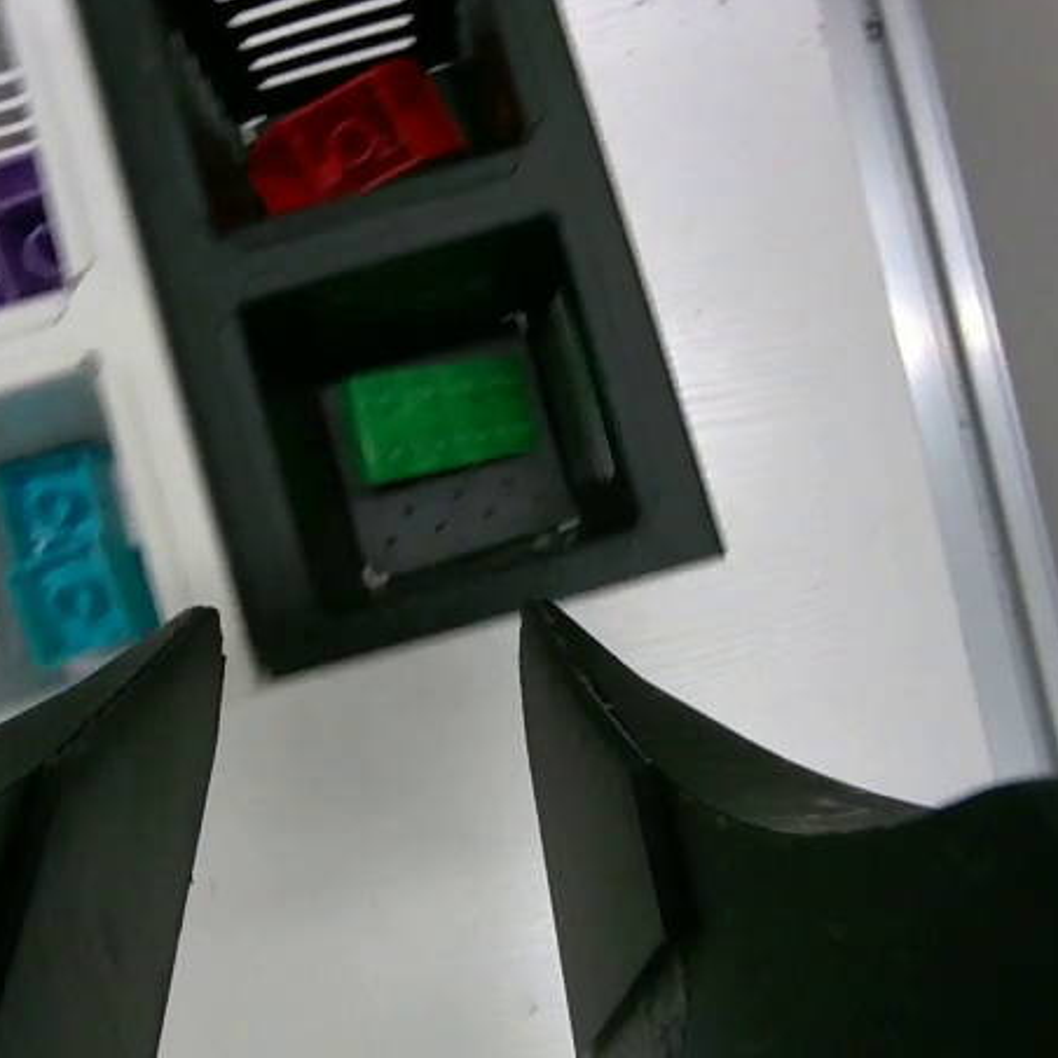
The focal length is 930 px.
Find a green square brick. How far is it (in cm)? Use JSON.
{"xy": [427, 420], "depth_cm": 27.8}
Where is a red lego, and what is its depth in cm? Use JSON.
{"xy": [385, 122], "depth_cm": 28.0}
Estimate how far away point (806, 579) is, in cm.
33.0
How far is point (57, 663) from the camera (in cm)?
28.9
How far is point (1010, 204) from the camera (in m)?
0.340
